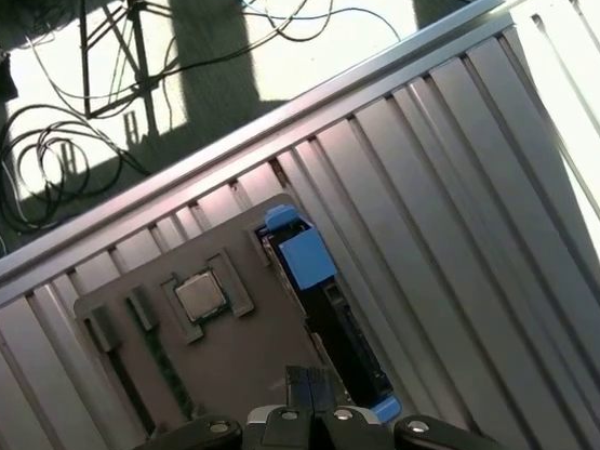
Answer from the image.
**Question:** I'd like the distance from the camera to the point at (336, 316). Give it in centimetres. Round it. Digits only.
**Answer:** 22

**Question:** Could you work out the distance between the point at (336, 316) and point (92, 74), in centimetres? Round it. Digits only.
**Answer:** 124

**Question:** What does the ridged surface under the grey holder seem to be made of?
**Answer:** Silvery metal, probably aluminium

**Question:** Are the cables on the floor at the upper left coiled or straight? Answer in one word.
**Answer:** Coiled

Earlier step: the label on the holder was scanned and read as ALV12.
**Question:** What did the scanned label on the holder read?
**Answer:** ALV12

**Question:** Tell me the distance from the viewpoint to point (244, 160). Give it in centimetres. Round it. Digits only.
**Answer:** 37

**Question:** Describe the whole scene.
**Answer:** A dark grey holder with a small square chip-like piece, thin upright boards and a black and blue part sits on a ridged silvery surface. The tips of a black gripper reach in from the bottom edge. Beyond the surface, loose cables lie on a floor with patches of bright sunlight and shadow.

